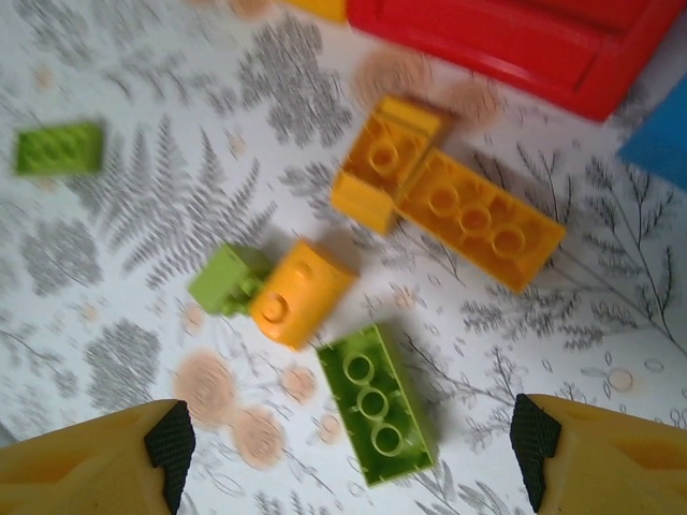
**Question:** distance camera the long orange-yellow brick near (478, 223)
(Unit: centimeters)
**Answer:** 17.6cm

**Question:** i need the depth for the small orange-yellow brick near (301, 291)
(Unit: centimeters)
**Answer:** 18.8cm

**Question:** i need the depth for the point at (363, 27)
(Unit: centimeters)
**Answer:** 19.1cm

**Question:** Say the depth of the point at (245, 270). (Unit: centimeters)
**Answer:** 19.5cm

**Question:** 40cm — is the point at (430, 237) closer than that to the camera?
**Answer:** yes

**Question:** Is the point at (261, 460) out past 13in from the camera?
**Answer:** no

